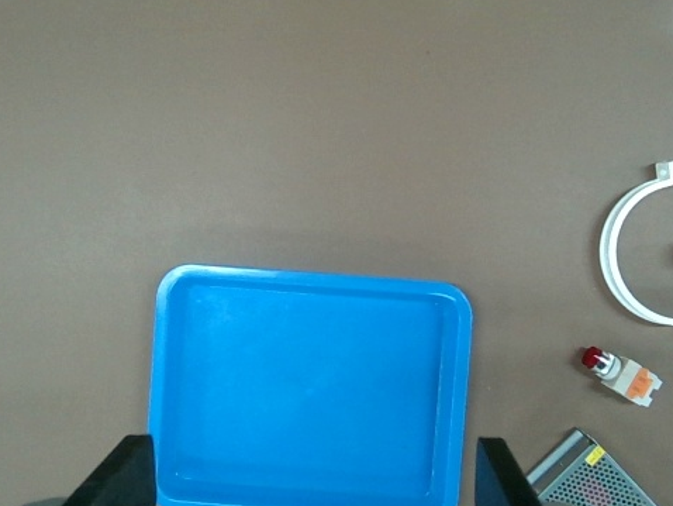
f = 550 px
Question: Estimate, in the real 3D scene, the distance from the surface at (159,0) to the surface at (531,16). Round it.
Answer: 16 in

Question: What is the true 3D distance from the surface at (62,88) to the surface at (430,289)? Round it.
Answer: 18 in

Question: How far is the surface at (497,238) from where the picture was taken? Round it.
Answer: 24 in

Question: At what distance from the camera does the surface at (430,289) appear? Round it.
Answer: 22 in

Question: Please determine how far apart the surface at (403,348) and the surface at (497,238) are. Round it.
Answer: 6 in

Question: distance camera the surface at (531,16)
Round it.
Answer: 24 in

